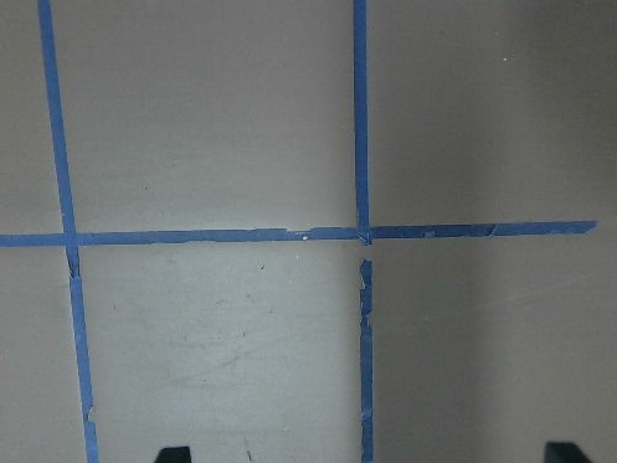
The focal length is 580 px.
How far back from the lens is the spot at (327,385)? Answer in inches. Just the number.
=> 19.0
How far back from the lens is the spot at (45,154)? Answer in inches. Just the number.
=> 18.3
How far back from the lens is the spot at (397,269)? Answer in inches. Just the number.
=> 18.4
